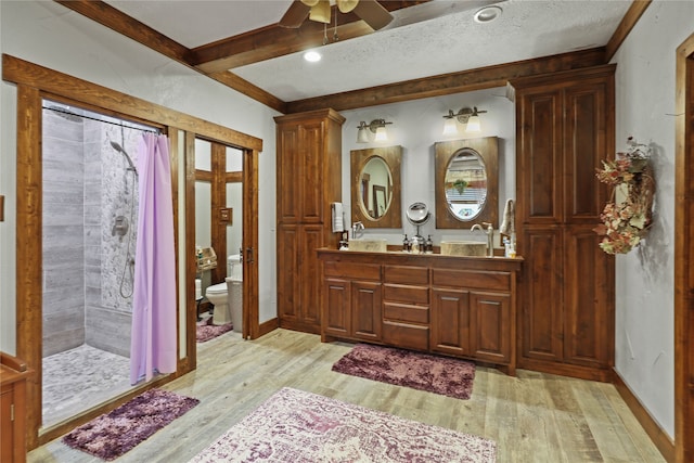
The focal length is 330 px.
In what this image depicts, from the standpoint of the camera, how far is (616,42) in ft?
8.46

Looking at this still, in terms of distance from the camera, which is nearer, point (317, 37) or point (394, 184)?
point (317, 37)

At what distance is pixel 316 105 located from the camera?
13.3 feet

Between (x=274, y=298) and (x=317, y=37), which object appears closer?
(x=317, y=37)

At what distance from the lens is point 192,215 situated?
3000 mm

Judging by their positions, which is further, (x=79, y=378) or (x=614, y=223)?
(x=79, y=378)

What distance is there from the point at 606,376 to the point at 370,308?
6.77 feet

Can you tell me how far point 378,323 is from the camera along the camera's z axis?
3.42 metres

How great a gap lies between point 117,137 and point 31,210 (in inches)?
67.1

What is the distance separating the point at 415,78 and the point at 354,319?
2597 mm

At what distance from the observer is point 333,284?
364 centimetres

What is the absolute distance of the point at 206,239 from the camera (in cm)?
503

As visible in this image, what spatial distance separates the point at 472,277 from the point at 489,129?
159 cm

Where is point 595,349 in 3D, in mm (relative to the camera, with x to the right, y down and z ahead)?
(2068, 982, 2771)

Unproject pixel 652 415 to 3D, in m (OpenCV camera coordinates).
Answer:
(1.86, 1.13, 2.04)

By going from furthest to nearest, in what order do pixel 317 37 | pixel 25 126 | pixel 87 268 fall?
pixel 87 268 > pixel 317 37 > pixel 25 126

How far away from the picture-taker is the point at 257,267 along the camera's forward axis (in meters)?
3.81

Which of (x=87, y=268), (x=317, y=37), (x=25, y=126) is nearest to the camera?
(x=25, y=126)

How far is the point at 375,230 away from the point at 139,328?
8.35 feet

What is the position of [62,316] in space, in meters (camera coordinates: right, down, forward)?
(-2.88, 0.85, 3.37)

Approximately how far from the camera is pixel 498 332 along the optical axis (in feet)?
9.67

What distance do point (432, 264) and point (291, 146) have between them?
85.2 inches

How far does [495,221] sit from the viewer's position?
3.44 metres
